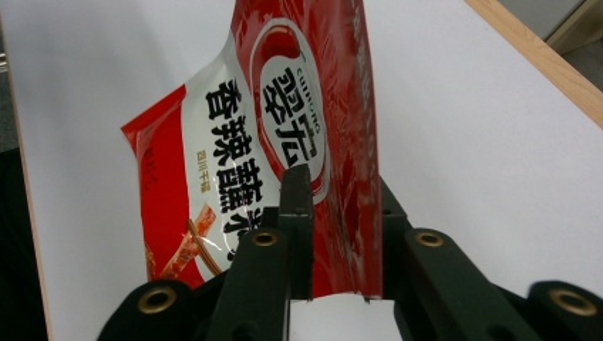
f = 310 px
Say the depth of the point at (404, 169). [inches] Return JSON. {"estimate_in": 10.4}
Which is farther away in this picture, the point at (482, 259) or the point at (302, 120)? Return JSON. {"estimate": "point at (482, 259)"}
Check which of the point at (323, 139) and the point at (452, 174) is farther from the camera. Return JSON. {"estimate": "point at (452, 174)"}
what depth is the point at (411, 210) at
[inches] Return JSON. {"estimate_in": 9.7}
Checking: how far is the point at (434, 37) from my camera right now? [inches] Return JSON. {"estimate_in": 14.1}
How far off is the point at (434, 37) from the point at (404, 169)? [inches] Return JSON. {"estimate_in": 7.5}
